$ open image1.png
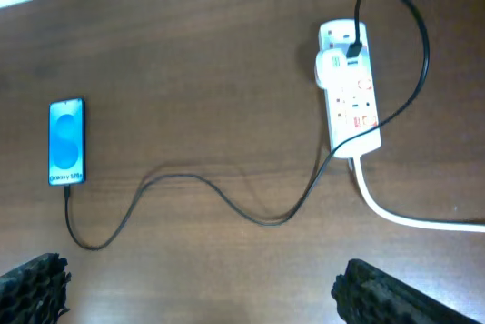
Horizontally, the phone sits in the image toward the left.
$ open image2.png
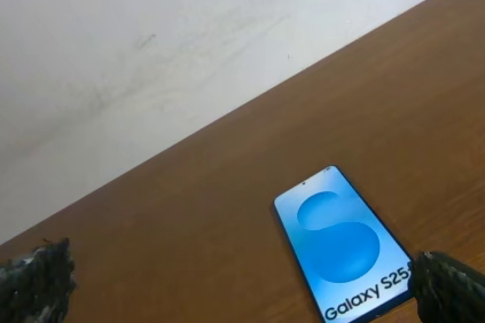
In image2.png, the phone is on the right.
